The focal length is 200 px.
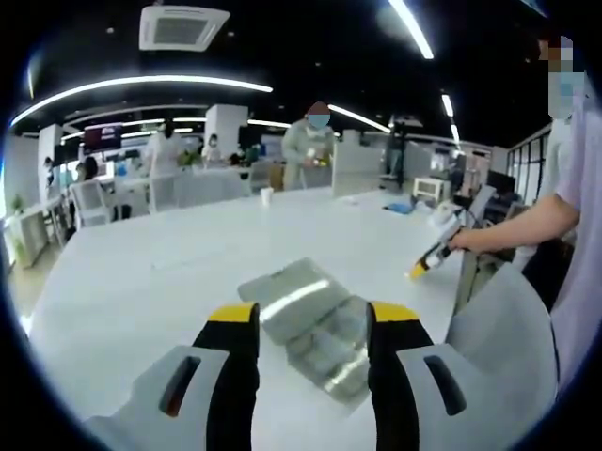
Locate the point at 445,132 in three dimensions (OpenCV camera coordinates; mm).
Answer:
(3850, -2443, 4267)

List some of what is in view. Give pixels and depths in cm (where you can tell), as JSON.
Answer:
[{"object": "white table", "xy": [141, 282], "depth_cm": 34.3}, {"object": "paper cup", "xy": [266, 194], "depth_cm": 107.3}, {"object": "clear plastic guide fixture", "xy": [324, 343]}]

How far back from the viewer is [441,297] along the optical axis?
1.191 ft

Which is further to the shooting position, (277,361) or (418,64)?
(418,64)

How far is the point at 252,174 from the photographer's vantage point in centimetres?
284.6

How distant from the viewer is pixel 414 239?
697 mm

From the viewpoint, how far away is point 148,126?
12.620ft

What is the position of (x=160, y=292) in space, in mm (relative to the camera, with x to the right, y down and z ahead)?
(-327, 163, 330)

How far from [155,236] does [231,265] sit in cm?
39.5

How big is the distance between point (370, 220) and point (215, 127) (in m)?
5.378

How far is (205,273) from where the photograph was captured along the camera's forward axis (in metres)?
0.431

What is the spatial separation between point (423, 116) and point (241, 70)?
15.318ft

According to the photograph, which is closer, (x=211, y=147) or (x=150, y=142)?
(x=150, y=142)

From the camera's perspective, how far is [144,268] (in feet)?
1.310

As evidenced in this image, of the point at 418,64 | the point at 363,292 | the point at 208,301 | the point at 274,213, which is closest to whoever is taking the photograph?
the point at 208,301

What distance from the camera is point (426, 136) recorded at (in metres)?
4.612

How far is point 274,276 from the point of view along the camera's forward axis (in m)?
0.338

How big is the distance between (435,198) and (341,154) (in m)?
0.703
